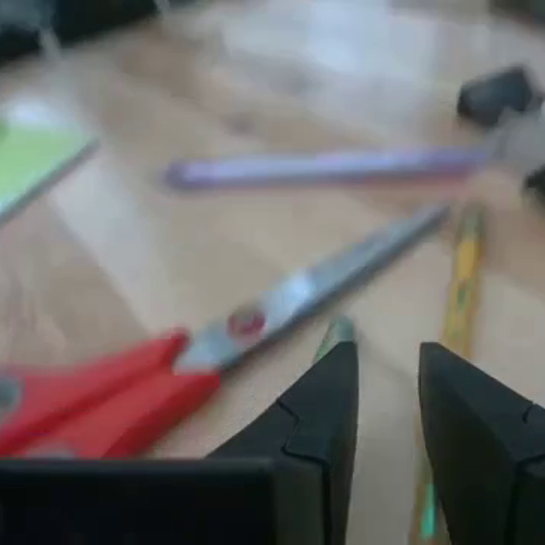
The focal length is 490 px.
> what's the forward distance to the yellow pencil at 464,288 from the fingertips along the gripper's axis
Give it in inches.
1.4 inches.
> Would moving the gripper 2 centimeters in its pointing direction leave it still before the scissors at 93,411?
No.
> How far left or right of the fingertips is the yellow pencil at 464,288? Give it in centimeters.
2.4 centimeters to the right.
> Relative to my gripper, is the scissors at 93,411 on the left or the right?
Left.
